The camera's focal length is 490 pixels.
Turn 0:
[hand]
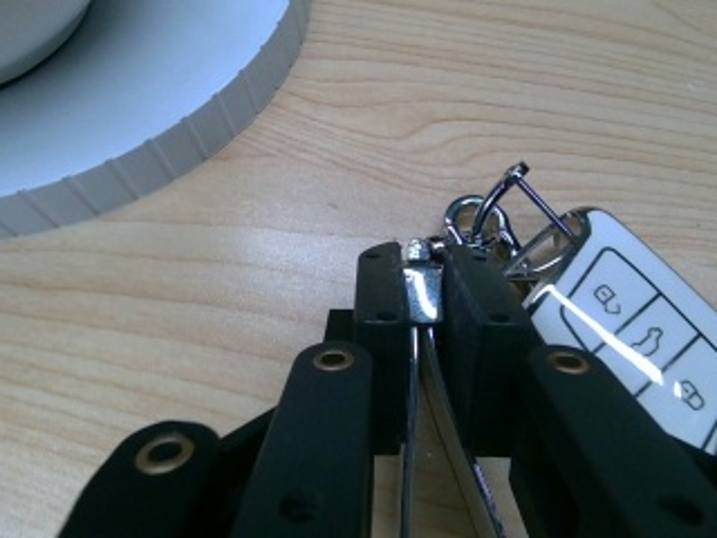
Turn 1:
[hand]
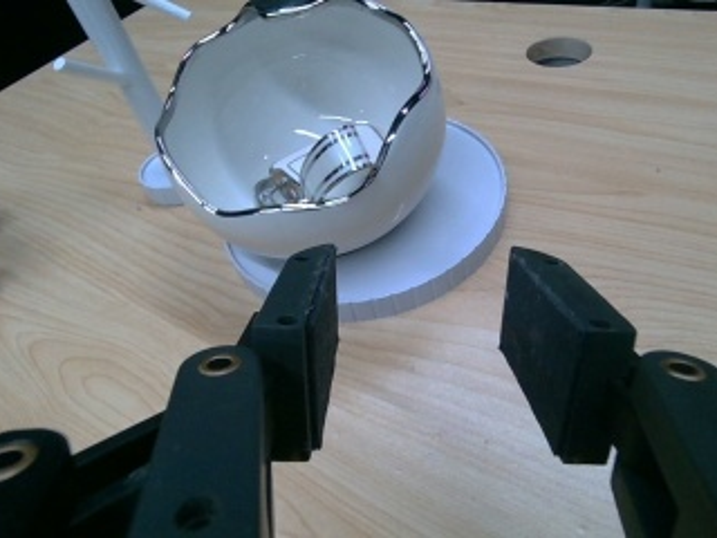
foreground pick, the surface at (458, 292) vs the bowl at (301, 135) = The surface at (458, 292).
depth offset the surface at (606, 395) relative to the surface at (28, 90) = -45.9 centimeters.
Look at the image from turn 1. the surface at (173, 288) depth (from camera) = 28.7 centimeters.
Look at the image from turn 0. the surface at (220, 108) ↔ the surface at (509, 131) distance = 7.8 centimeters.
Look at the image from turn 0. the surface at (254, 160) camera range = 13.3 centimeters.
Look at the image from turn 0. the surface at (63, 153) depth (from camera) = 11.8 centimeters.
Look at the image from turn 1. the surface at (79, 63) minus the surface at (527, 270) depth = 16.7 centimeters.
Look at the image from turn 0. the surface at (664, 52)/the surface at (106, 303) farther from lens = The surface at (664, 52).
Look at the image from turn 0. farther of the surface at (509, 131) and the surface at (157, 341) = The surface at (509, 131).
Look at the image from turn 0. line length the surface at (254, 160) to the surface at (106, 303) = 5.1 centimeters.
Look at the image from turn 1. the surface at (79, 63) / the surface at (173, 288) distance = 12.7 centimeters.
